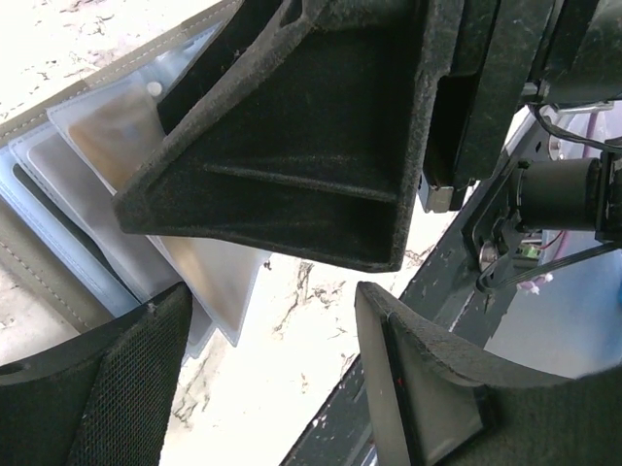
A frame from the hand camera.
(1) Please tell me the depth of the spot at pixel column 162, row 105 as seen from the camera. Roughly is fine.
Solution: Maybe 16 cm.
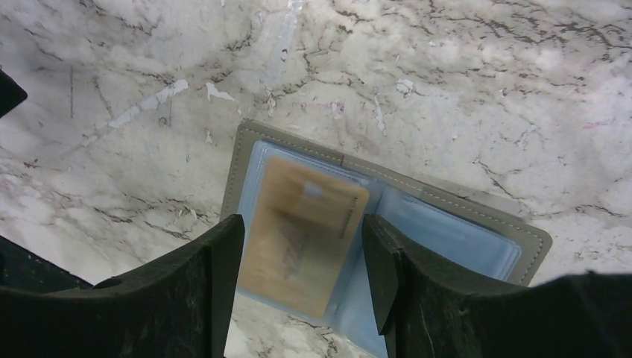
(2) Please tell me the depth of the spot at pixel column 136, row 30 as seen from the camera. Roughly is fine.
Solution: Maybe 17 cm.
